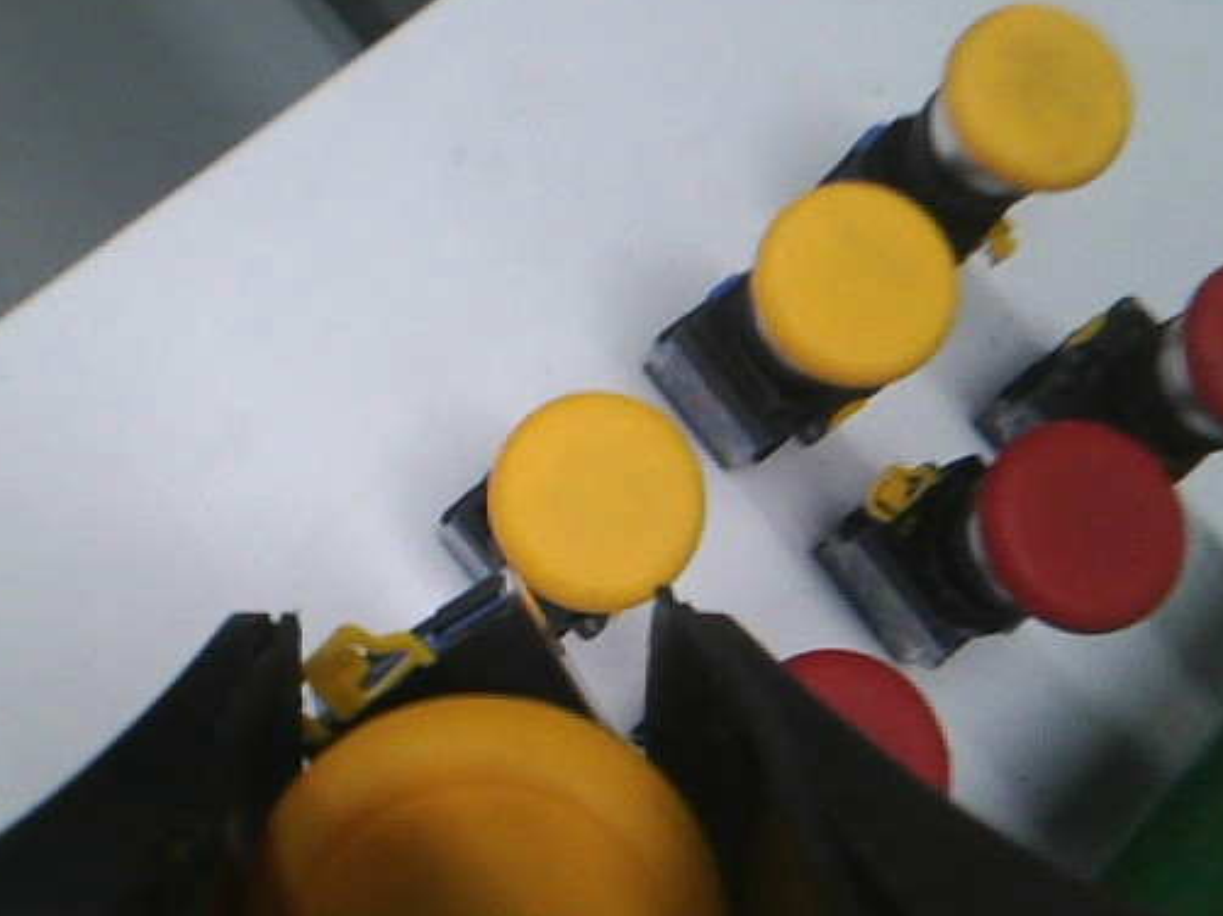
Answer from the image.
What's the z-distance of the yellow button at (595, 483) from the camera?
20.4 cm
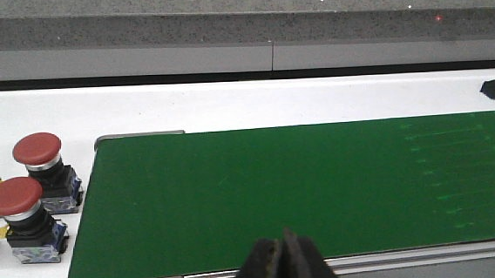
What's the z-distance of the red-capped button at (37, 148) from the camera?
36.3 cm
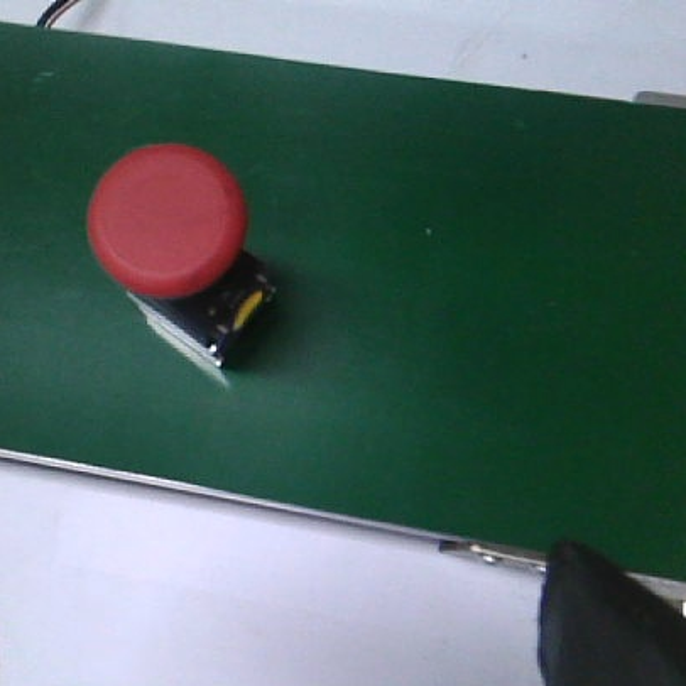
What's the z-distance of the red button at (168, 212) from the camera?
19.7 cm
